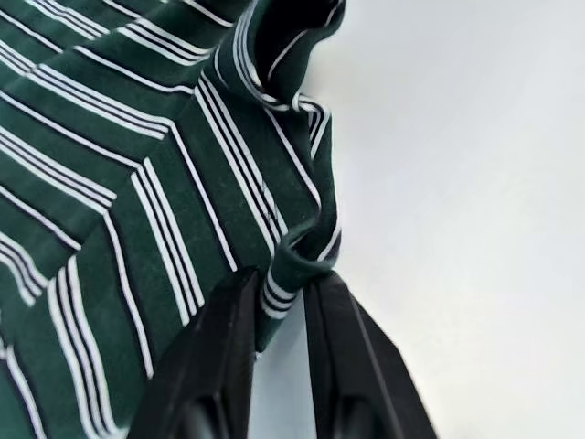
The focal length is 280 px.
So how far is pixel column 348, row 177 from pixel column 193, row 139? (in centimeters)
7.1
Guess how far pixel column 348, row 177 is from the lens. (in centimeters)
12.0
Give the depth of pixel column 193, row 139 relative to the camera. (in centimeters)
12.5
